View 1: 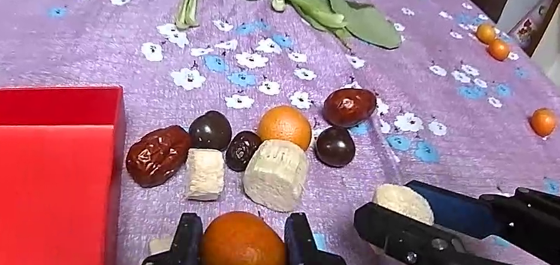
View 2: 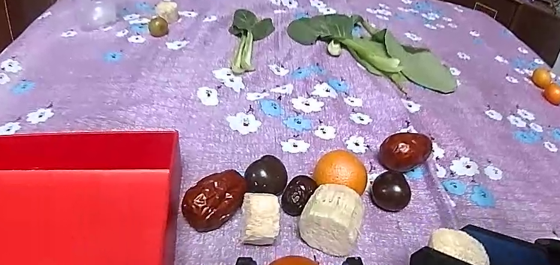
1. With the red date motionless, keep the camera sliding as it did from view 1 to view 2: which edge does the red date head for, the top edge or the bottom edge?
the bottom edge
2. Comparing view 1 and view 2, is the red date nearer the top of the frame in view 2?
no
